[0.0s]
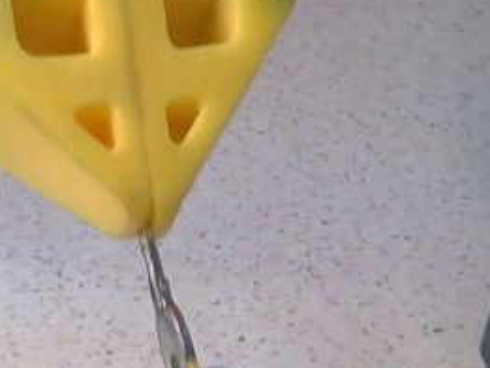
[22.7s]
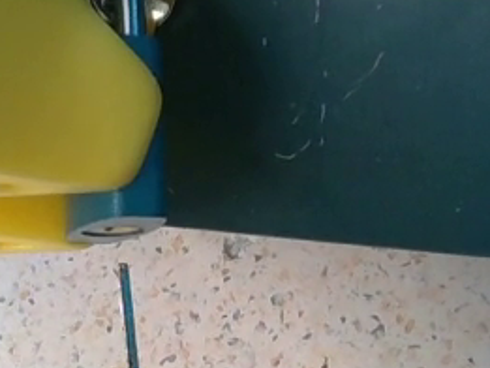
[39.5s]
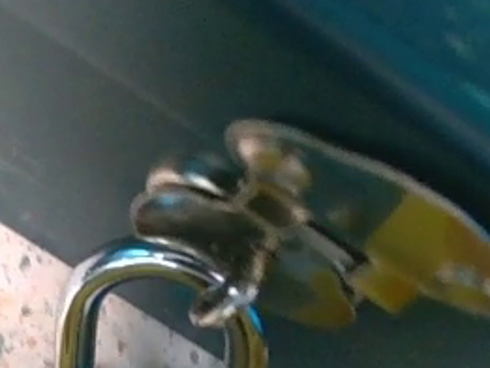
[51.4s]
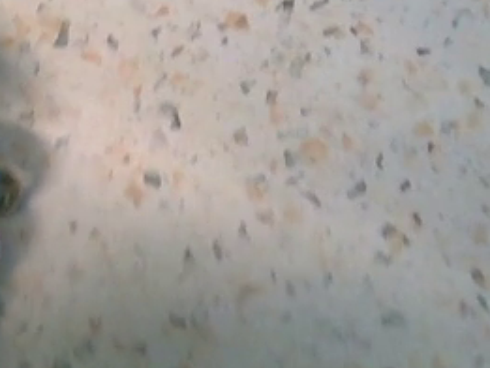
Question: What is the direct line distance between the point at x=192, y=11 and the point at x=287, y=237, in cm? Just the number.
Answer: 3.9

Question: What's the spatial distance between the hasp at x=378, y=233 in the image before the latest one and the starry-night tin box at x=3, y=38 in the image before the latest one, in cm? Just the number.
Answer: 3.2

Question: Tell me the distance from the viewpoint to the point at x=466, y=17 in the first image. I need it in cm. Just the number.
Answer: 60.2

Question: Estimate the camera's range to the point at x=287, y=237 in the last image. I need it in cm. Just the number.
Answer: 11.6

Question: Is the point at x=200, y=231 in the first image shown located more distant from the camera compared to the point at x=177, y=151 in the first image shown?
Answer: Yes

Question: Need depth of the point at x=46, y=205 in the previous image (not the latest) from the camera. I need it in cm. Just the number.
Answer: 8.6

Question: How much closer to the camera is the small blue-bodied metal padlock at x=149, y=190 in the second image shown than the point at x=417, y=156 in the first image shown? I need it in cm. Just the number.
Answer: 40.8

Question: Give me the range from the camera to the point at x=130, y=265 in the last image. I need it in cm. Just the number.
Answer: 11.1

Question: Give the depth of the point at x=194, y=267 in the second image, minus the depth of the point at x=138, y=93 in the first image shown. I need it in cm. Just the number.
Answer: 11.7

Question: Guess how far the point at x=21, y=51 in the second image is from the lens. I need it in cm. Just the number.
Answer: 7.9

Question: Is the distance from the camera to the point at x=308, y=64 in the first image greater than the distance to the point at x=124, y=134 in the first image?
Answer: Yes

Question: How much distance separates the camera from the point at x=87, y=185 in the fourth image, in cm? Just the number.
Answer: 11.2

